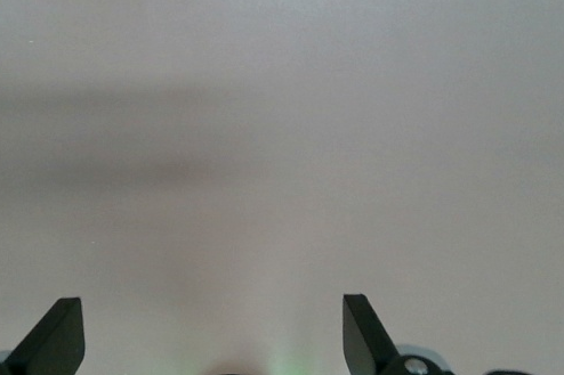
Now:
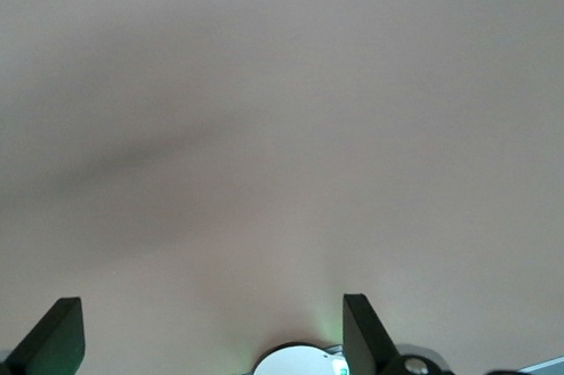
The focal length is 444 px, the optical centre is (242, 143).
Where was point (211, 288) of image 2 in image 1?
[180, 290]
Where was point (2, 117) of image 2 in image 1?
[49, 56]
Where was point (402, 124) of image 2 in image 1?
[411, 183]
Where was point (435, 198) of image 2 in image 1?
[422, 268]
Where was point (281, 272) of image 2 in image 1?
[253, 296]
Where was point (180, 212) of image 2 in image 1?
[178, 202]
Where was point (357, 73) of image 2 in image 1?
[384, 121]
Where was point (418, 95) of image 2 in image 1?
[434, 159]
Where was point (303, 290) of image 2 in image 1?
[268, 321]
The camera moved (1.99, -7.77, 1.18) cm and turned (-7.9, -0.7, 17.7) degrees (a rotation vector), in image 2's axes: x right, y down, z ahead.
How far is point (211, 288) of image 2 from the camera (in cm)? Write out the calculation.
Same point in image 1: (180, 290)
Lens distortion: small
With the camera's turn undone = (180, 290) rotated by (7.9, 0.7, -17.7) degrees = (224, 236)
Shift in y = 236 - 288 = -52 px
Pixels from centre = 236 - 143 = 93 px
Depth = (focal length * move down - pixels from centre * move ahead) / shift = (444 * (-7.77) - 93 * 1.18) / (-52) = (-3449.88 - 109.74) / (-52) = -3559.62 / (-52) = 68.5 cm
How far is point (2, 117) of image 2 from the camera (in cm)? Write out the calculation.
Same point in image 1: (49, 56)
Lens distortion: small
With the camera's turn undone = (49, 56) rotated by (7.9, 0.7, -17.7) degrees = (23, 57)
Shift in y = 57 - 117 = -60 px
Pixels from centre = 57 - 143 = -86 px
Depth = (focal length * move down - pixels from centre * move ahead) / shift = (444 * (-7.77) - (-86) * 1.18) / (-60) = (-3449.88 - (-101.48)) / (-60) = -3348.4 / (-60) = 55.8 cm
